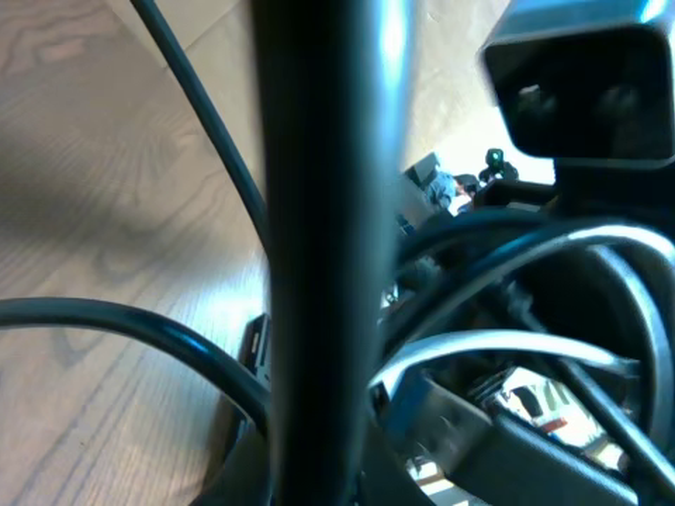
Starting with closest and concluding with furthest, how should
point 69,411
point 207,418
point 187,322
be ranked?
1. point 69,411
2. point 207,418
3. point 187,322

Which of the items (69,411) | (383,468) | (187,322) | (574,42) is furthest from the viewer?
(187,322)

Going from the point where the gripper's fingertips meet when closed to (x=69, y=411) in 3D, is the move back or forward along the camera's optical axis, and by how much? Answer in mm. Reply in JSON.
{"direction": "forward", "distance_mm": 229}

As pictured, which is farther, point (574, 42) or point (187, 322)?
point (187, 322)

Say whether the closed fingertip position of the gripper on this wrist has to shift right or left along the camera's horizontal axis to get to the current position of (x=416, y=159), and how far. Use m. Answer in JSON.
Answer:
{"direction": "right", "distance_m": 0.155}

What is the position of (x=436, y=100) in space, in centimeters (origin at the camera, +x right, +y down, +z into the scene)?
(17.5, -27.1, 81.6)

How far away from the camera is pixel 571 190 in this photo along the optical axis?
5.83 inches

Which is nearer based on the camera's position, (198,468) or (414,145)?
(198,468)

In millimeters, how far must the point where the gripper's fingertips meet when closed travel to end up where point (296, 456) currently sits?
37

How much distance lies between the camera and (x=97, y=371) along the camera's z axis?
0.361m

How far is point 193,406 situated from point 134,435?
0.245 feet

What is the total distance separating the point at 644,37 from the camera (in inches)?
3.91

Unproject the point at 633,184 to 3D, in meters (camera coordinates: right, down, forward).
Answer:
(0.085, -0.020, 0.134)

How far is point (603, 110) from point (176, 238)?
507mm

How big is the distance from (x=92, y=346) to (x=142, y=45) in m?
0.587

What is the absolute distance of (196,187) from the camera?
657 millimetres

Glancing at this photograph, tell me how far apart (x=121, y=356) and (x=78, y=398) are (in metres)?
0.058

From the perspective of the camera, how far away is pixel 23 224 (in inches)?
14.65

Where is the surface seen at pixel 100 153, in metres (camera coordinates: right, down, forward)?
(-0.271, -0.113, 0.508)

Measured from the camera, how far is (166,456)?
37.7 centimetres

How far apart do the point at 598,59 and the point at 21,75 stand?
54.7 cm

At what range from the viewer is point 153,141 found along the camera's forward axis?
24.56 inches

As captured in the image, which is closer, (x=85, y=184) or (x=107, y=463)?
(x=107, y=463)

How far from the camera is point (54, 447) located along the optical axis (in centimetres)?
30.2

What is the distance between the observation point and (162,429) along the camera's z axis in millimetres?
387

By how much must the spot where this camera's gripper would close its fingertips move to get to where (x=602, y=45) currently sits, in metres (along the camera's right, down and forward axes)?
(0.065, -0.081, 0.011)

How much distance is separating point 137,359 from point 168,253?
151 millimetres
